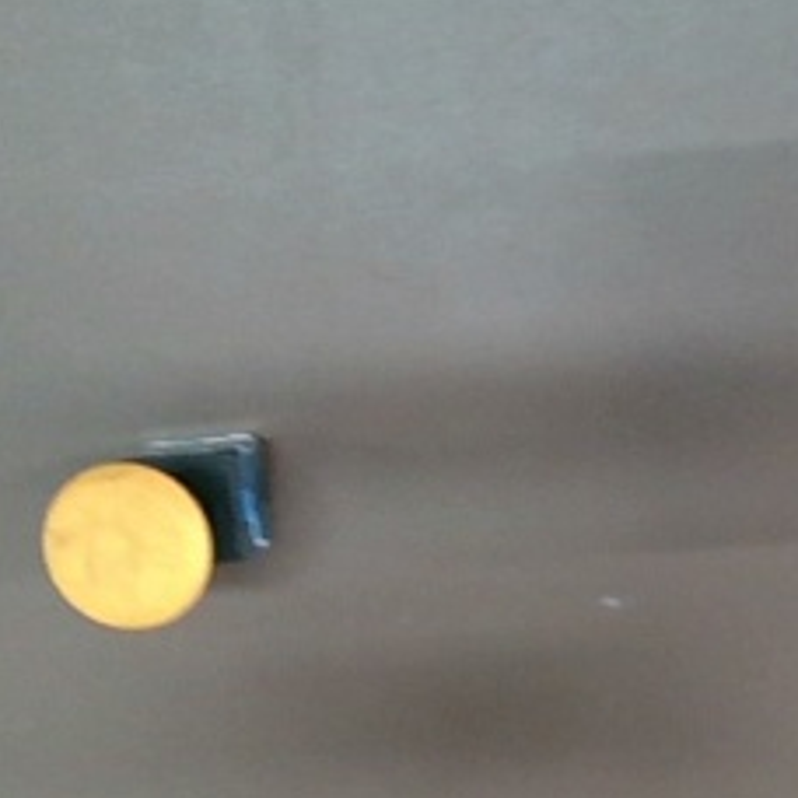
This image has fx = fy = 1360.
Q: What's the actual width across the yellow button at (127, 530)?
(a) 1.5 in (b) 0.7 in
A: a
